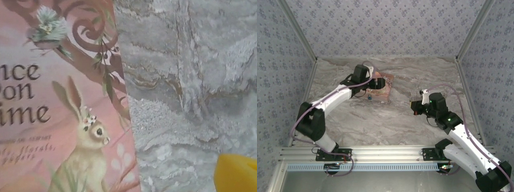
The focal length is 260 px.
Forward gap along the gripper's axis between gripper tips and the tin box @ (0, 92)? I need it in m.
=> 0.069 meters.
Tell me if the tin box @ (0, 92) is further right than the fingers.
=> no
